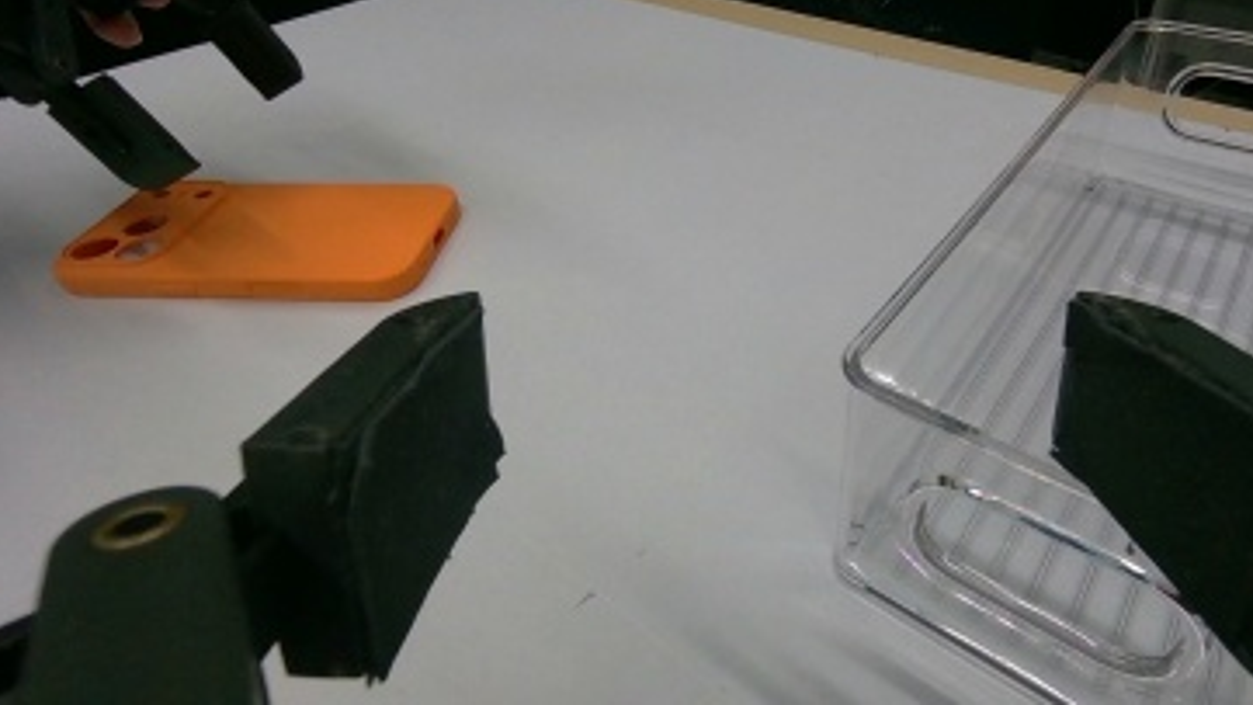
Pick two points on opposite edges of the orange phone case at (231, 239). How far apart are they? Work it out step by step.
Actual size ≈ 15.3 cm
Edges: (74, 239), (442, 239)
Apparent size = 442 - 74 = 368 px
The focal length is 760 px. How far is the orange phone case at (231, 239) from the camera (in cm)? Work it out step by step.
Depth = focal length × actual size / apparent size = 760 × 15.3 / 368 = 31.6 cm
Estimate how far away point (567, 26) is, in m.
0.546
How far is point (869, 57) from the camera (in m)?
0.486
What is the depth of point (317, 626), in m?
0.063
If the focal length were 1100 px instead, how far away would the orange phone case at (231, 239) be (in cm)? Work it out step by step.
Depth = focal length × actual size / apparent size = 1100 × 15.3 / 368 = 45.7 cm
